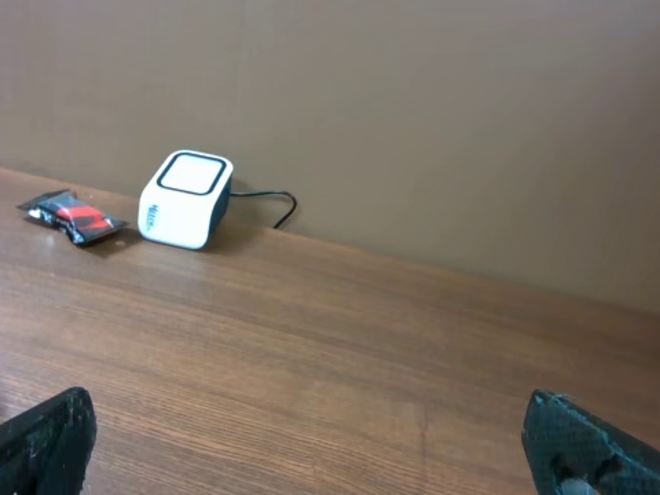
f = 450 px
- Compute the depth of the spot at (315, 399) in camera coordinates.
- It's roughly 35.9 cm from the lens.
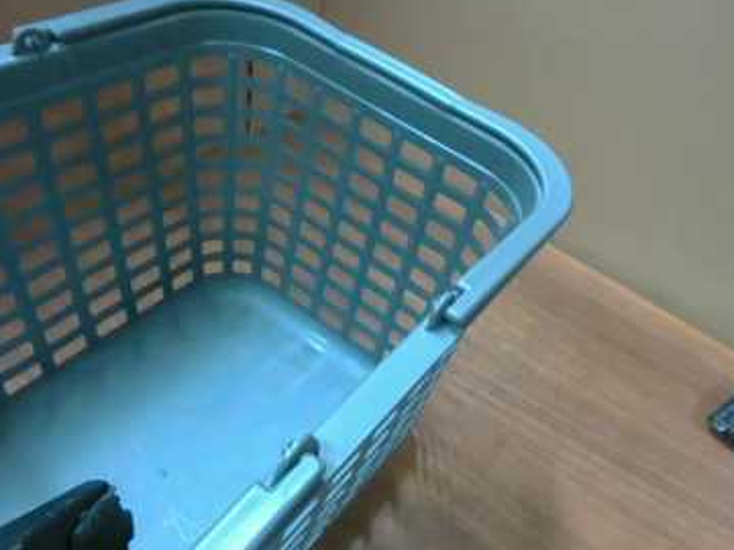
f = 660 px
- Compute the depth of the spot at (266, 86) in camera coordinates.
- It's roughly 49.7 cm from the lens.
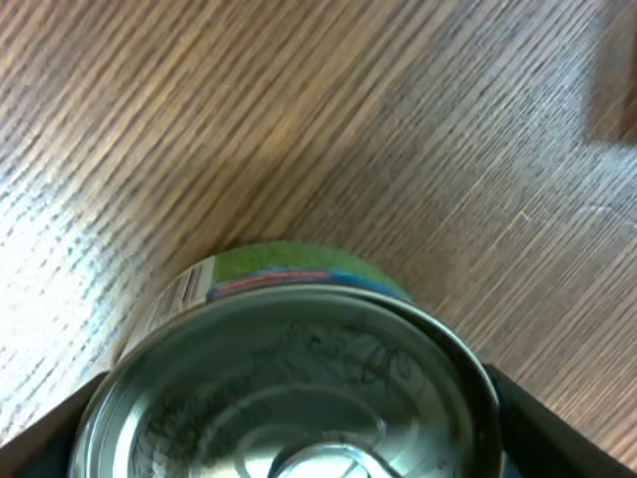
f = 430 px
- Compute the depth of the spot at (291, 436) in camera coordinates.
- It's roughly 7.5 cm from the lens.
